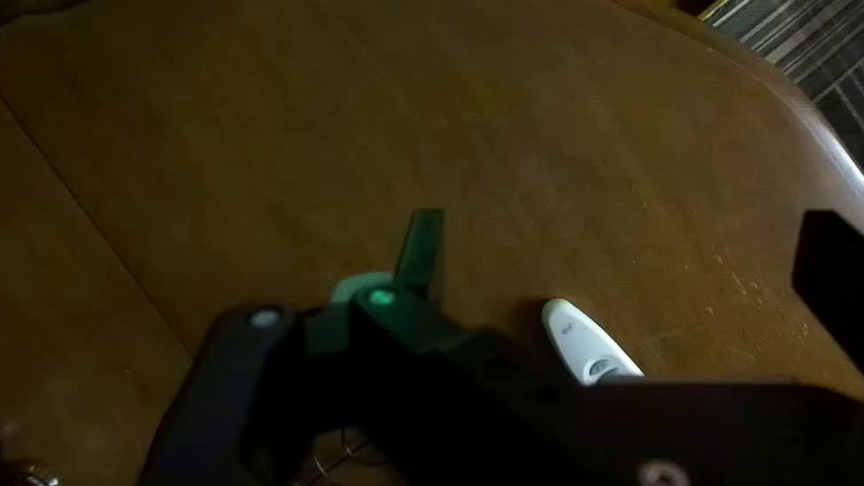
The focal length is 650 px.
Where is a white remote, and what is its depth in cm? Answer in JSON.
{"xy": [594, 358], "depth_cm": 56.3}
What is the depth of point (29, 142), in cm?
52.9
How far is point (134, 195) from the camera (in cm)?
54.0
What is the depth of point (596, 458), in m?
0.072
